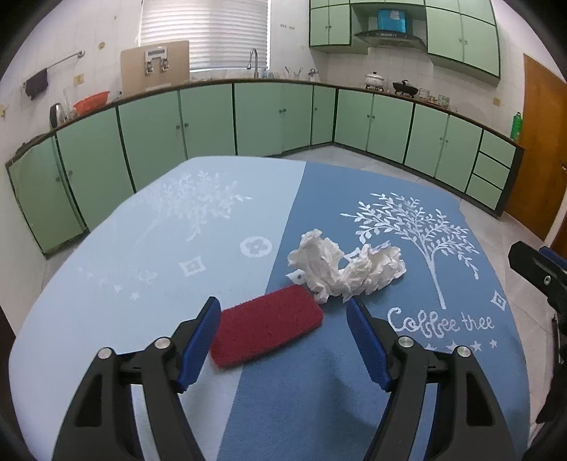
As for pixel [401, 77] and pixel [177, 158], the farther away is pixel [401, 77].
As for pixel [211, 314] and pixel [406, 229], the farther away is pixel [406, 229].
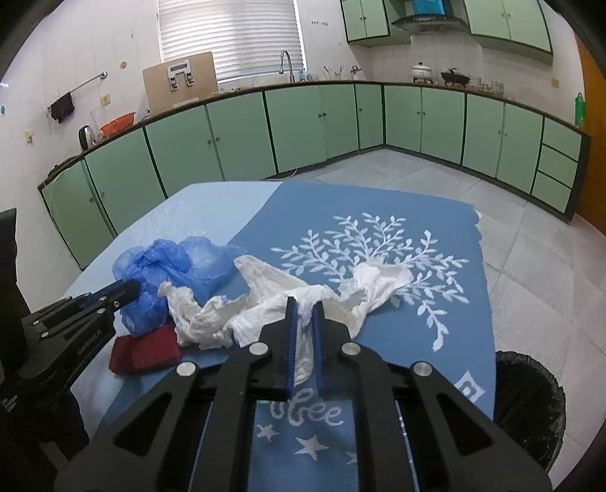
As for pixel [139, 119] and pixel [392, 374], the farther away is pixel [139, 119].
As for pixel [262, 195] and pixel [263, 176], the farther away is pixel [263, 176].
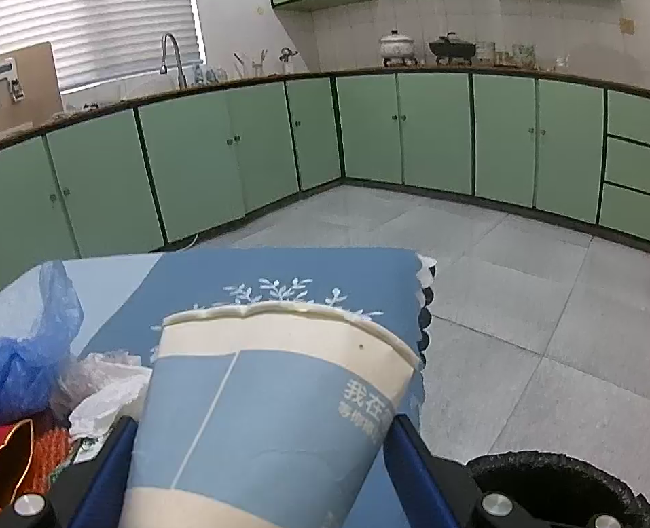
As for pixel [434, 54] and pixel [373, 37], the farther away is pixel [373, 37].
As for pixel [403, 284] and pixel [395, 403], the farther away is pixel [403, 284].
